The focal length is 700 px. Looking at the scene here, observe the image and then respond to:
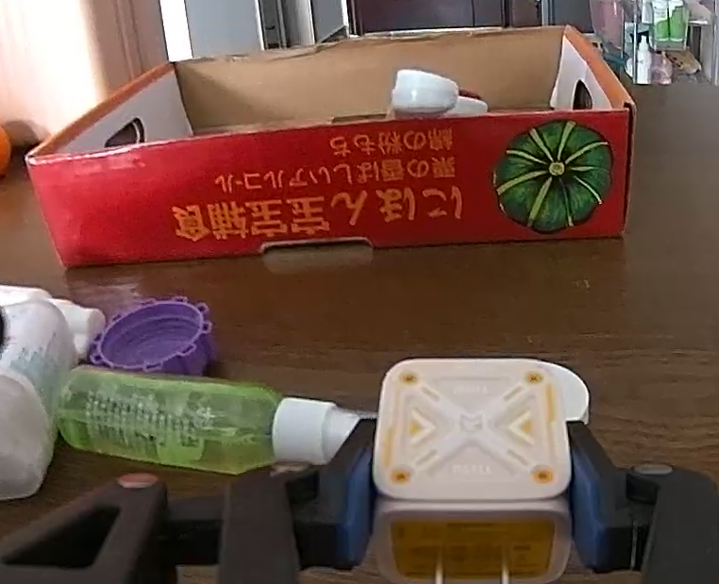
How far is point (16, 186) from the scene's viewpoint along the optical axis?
1.826 ft

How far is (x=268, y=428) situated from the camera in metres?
0.22

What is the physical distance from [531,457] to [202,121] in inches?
20.38

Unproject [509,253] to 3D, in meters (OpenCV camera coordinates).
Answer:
(0.074, -0.019, 0.345)

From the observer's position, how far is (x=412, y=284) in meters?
0.33

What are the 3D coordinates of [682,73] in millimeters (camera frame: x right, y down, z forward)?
(927, -643, 1822)

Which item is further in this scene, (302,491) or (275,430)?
(275,430)

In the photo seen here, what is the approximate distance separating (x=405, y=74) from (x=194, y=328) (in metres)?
0.14

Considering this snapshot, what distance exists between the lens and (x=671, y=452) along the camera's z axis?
8.51 inches

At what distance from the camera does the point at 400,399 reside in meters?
0.14

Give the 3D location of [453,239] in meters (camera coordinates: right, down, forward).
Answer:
(0.048, -0.027, 0.358)

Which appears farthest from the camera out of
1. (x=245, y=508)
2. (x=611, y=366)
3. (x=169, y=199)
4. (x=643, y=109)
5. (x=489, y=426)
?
(x=643, y=109)

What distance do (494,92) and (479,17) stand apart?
440.1 cm

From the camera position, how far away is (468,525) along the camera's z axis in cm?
11.4

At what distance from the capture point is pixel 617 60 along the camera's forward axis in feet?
7.20

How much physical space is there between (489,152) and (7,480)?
25.5cm

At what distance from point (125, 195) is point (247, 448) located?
0.20 m

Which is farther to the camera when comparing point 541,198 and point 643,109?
point 643,109

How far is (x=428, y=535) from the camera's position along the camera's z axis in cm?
11.6

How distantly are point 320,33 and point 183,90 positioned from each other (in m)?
4.13

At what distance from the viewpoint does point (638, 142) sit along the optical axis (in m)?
0.46

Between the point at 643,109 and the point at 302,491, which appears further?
the point at 643,109

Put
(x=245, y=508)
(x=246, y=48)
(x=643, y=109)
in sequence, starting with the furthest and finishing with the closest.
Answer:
(x=246, y=48)
(x=643, y=109)
(x=245, y=508)
